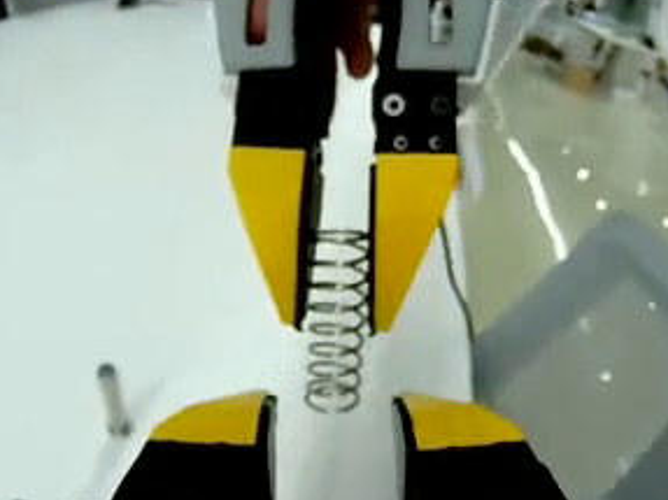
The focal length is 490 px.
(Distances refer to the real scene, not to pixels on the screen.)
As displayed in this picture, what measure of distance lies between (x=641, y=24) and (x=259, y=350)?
6360 mm

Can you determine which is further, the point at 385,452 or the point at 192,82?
the point at 192,82

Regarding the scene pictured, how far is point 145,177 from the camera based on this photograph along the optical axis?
0.515 meters

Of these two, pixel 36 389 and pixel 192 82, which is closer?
pixel 36 389

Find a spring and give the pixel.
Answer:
(336, 329)

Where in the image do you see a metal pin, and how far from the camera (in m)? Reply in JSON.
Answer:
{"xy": [115, 398], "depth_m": 0.248}

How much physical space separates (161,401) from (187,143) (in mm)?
392

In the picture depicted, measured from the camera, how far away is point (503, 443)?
0.086m

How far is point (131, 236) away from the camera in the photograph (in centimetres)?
42.7

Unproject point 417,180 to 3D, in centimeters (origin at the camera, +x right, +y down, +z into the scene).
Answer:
(2.1, -1.7, 11.9)

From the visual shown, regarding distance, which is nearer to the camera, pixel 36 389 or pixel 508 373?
pixel 36 389

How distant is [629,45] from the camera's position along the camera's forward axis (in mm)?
4562

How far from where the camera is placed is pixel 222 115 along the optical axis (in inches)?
27.54

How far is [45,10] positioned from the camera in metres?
1.185

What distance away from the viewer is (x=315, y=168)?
12.4 centimetres

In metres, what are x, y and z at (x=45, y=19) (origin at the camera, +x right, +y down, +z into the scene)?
(-0.799, -0.599, 1.077)

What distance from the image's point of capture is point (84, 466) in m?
0.244

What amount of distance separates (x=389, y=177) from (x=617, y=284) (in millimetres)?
257

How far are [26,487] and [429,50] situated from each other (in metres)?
0.295
